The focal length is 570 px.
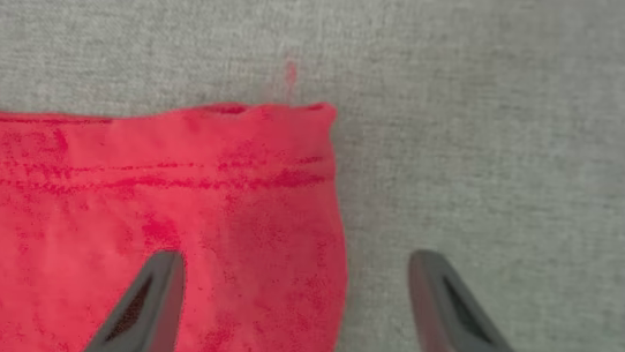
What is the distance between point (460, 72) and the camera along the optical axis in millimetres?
147

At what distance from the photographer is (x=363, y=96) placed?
14.7cm

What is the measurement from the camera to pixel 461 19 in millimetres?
151

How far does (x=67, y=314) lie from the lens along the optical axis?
0.463ft

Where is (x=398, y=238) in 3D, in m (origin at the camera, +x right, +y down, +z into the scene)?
(0.021, 0.016, 0.139)

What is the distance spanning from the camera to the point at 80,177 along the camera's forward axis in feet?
0.483

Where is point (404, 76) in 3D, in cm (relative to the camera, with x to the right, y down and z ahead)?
(2.3, -2.5, 14.7)

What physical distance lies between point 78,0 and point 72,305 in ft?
0.275

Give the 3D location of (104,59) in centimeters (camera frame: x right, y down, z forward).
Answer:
(-5.7, -3.2, 15.5)

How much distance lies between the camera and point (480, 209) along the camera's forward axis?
139 mm

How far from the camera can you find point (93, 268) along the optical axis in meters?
0.143

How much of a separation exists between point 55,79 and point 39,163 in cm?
2.6

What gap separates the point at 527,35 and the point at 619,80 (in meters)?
0.025

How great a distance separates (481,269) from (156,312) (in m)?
0.083

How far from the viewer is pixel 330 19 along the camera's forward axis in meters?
0.152

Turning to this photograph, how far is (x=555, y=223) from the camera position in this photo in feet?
0.454

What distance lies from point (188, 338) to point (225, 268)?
0.78 inches

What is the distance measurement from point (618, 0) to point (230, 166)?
4.24 inches
